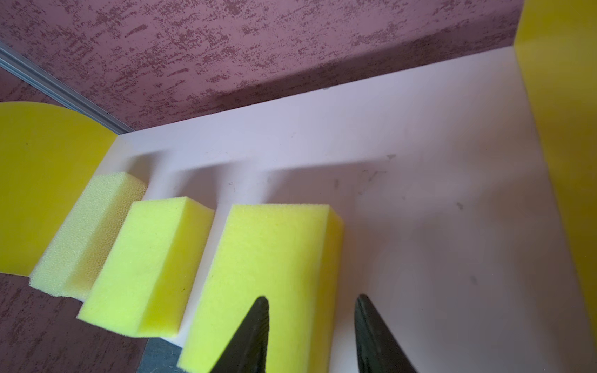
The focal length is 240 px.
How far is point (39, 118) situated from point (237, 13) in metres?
0.293

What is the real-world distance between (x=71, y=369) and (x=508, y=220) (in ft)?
3.064

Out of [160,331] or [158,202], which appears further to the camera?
[158,202]

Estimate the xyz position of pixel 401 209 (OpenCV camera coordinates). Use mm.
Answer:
(59, 12, 134)

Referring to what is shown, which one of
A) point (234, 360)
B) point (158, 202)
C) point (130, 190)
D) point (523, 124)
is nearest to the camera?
point (234, 360)

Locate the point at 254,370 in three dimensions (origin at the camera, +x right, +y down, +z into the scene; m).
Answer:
(-0.014, 0.054, 0.078)

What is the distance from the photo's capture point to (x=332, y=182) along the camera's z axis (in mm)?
163

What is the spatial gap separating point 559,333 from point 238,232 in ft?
0.489

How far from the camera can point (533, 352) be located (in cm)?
8.9

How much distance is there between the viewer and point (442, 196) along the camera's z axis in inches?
4.97

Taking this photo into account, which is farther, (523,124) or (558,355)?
(523,124)

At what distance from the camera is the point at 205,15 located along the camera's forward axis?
1.201 feet

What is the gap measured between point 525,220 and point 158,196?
0.958 feet

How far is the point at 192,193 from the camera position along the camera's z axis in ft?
0.755

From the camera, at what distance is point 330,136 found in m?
0.182

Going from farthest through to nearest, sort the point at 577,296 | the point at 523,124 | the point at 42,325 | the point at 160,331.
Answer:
the point at 42,325 > the point at 160,331 > the point at 523,124 > the point at 577,296

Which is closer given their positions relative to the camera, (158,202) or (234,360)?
(234,360)

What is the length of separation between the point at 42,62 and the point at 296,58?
592 mm

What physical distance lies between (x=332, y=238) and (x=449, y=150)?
84 mm

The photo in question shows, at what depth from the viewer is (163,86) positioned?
53.2 cm

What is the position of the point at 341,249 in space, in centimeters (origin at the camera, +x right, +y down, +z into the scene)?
(2.5, 3.4, 14.0)

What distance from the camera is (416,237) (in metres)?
0.124

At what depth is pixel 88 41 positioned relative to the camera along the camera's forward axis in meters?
0.462
